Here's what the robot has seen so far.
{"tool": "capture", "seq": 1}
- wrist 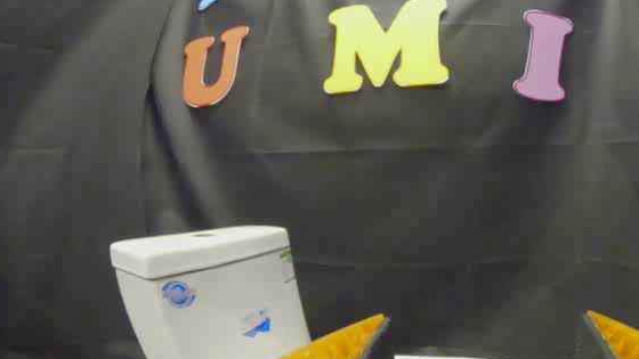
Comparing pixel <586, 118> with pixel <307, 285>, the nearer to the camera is pixel <586, 118>.
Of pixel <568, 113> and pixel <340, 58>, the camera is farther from pixel <340, 58>.
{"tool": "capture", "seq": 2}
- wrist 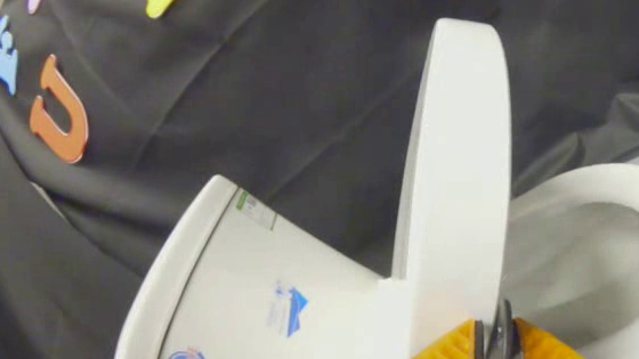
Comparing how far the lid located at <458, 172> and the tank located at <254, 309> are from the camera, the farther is the tank.
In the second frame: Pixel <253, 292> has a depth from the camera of 47.6 cm.
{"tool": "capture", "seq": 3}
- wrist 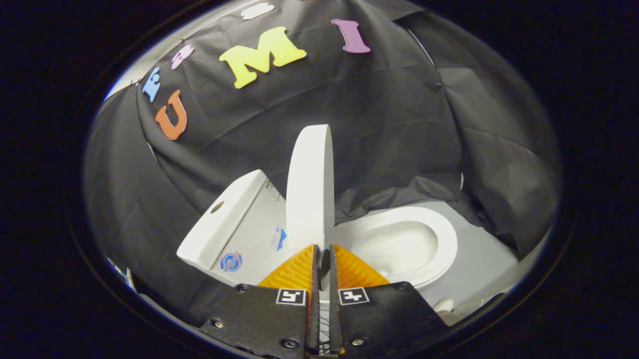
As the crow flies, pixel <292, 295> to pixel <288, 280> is 2.2 cm.
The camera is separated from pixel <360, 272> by 9.0 cm.
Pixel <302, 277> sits 8.6 cm from the camera.
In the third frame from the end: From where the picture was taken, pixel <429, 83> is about 97.2 cm away.
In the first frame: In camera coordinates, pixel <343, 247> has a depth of 114.8 cm.
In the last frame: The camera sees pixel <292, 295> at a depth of 6.1 cm.
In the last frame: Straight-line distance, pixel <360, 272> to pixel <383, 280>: 1.8 cm.
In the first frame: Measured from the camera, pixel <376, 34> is 103.4 cm away.
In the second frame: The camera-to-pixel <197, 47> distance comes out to 81.6 cm.
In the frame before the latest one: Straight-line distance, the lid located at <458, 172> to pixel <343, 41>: 74.6 cm.
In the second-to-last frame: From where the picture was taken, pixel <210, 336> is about 40.6 cm away.
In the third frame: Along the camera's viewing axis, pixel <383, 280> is 7.7 cm out.
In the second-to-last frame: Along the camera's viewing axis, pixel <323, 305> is 50.9 cm out.
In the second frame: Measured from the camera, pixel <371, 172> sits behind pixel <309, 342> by 56.5 cm.
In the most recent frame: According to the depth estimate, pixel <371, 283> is 7.5 cm from the camera.
